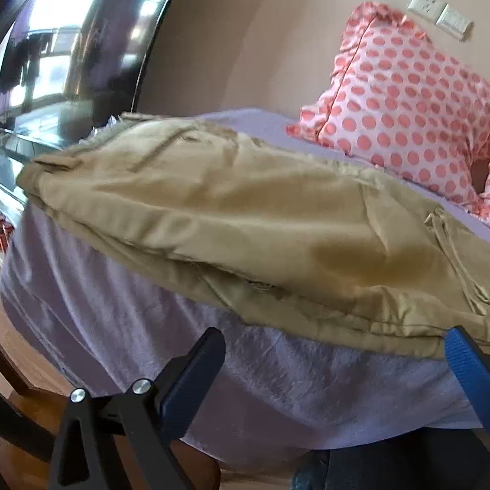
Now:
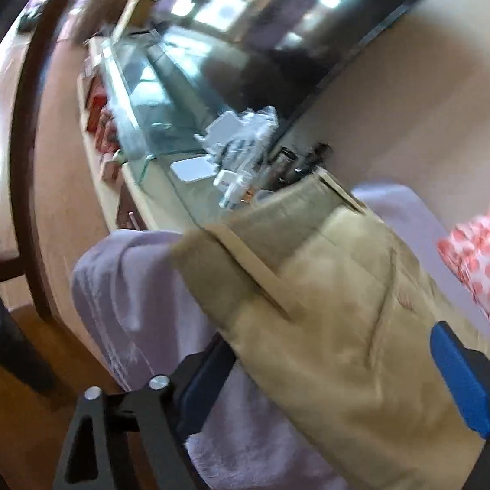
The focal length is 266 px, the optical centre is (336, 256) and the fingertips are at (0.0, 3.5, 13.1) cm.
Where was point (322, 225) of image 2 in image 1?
[117, 134]
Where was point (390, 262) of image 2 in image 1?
[176, 129]
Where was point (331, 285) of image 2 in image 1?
[112, 151]
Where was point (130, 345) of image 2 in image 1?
[41, 307]
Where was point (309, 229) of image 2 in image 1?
[106, 139]
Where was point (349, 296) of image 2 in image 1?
[126, 149]
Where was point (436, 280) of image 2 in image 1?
[268, 140]
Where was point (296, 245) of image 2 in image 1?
[94, 149]
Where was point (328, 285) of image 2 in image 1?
[110, 151]
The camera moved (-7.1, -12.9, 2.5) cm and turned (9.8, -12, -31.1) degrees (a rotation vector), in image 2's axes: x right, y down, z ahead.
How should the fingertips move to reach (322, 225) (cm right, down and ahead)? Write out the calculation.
Same point in image 1: (117, 134)
Lens distortion: too large to triangulate
Estimated depth ≈ 18.4 cm
Right of the camera = (x - centre x) · depth / focal length = (322 - 336) · 18.4 / 266 = -1.0 cm
Down from the camera = (y - centre y) · depth / focal length = (225 - 256) · 18.4 / 266 = -2.1 cm
Offset = (right, down, depth) - fingertips = (-1.0, -2.1, 18.4) - (0.0, 3.5, 13.1) = (-1.0, -5.6, 5.3) cm
Is that point where the fingertips would close? no
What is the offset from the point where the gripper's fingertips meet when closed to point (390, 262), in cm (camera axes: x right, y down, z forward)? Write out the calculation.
Same point in image 1: (176, 129)
Lens distortion: too large to triangulate
Estimated depth ≈ 20.0 cm
Right of the camera = (x - centre x) · depth / focal length = (390 - 336) · 20.0 / 266 = 4.1 cm
Down from the camera = (y - centre y) · depth / focal length = (262 - 256) · 20.0 / 266 = 0.5 cm
Offset = (right, down, depth) - fingertips = (4.1, 0.5, 20.0) - (0.0, 3.5, 13.1) = (4.1, -3.0, 6.9) cm
Is that point where the fingertips would close? no
